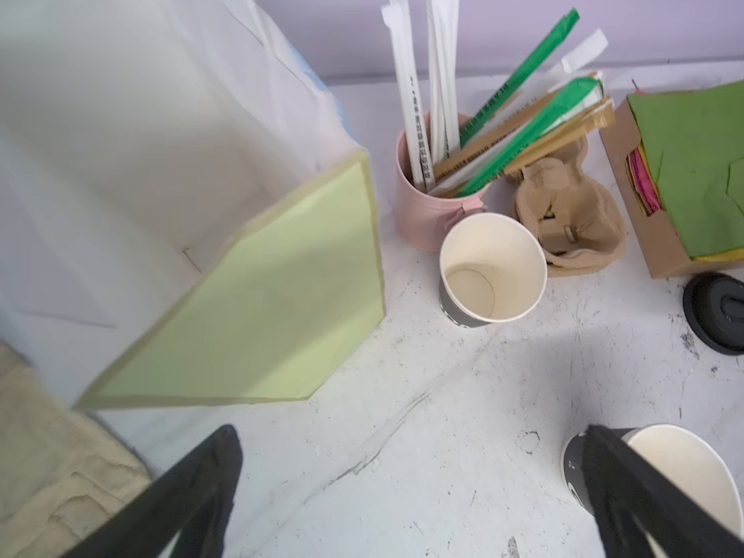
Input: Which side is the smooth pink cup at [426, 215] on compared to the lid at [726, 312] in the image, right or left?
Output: left
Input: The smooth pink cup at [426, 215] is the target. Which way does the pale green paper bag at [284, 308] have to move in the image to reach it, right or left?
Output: right
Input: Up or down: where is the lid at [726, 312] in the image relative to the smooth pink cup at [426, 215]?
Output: down
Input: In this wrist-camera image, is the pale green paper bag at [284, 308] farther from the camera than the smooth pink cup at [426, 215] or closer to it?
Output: closer
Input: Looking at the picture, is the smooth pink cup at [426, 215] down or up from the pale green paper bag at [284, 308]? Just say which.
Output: up
